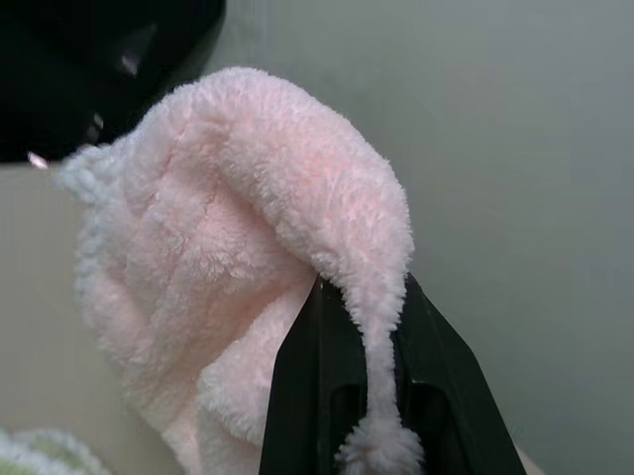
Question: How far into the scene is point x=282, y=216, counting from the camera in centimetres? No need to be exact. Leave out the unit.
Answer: 8

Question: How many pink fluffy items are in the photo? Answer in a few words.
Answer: Just one

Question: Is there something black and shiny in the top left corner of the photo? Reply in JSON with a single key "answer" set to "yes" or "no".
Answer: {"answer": "yes"}

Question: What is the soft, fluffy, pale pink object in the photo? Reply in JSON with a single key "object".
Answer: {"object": "towel"}

